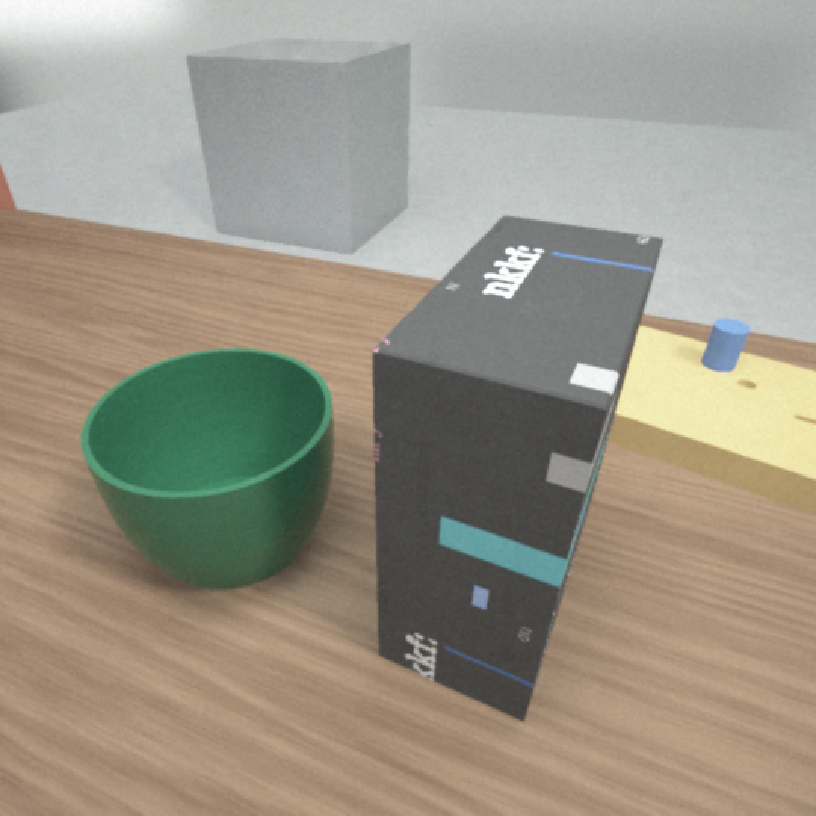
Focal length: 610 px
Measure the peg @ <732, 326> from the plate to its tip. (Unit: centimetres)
3.0
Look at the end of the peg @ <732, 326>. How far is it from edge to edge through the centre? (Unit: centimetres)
2.1
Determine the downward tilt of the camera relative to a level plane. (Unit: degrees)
37
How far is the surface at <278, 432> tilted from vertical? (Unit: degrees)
14
